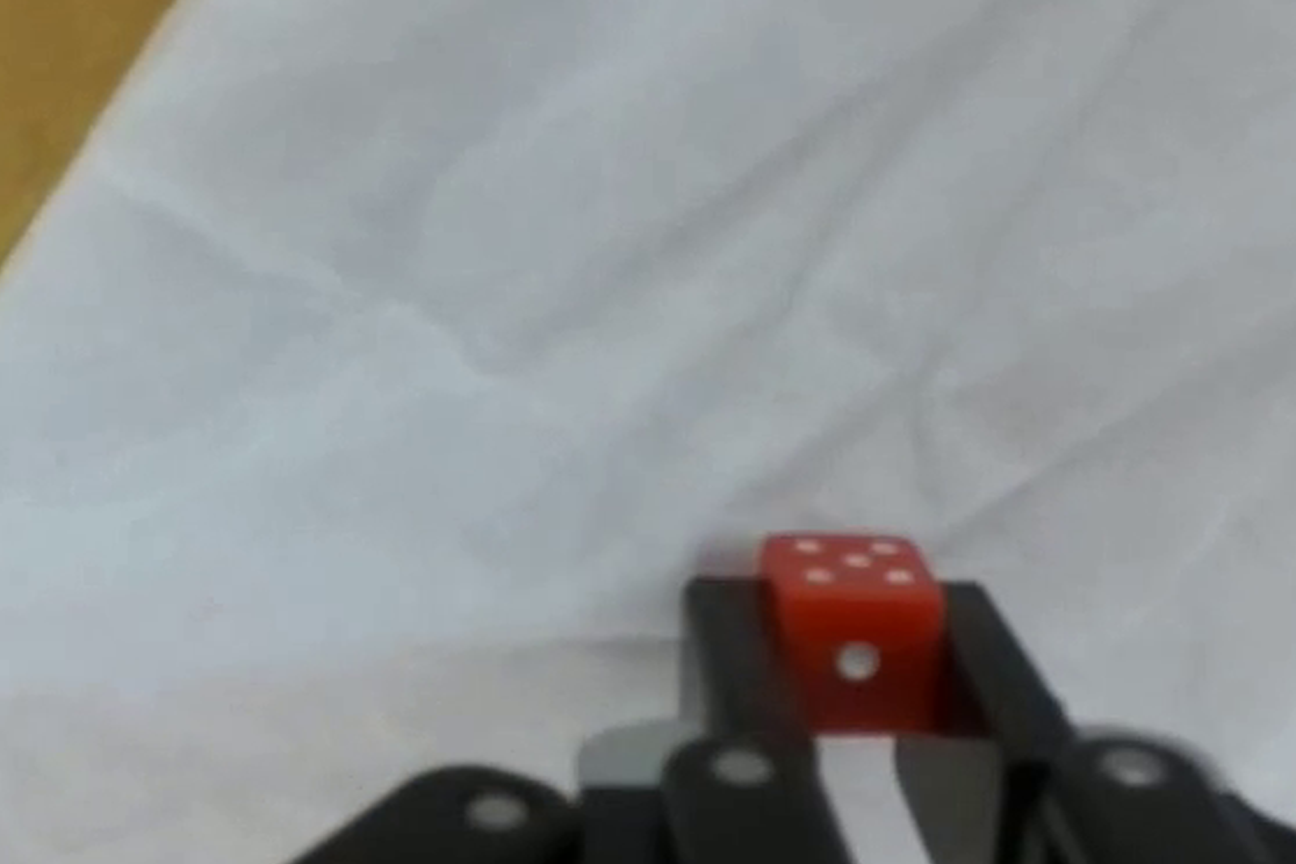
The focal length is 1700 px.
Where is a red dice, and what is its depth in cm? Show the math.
Pixel: (853, 632)
Edges: (776, 634), (944, 634)
Span in pixels = 944 - 776 = 168 px
Real span ≈ 1.5 cm
Depth = focal length * real span / span in pixels = 1700 * 1.5 / 168 = 15.2 cm
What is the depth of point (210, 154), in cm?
16.5
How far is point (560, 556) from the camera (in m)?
0.177
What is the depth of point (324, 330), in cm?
17.0
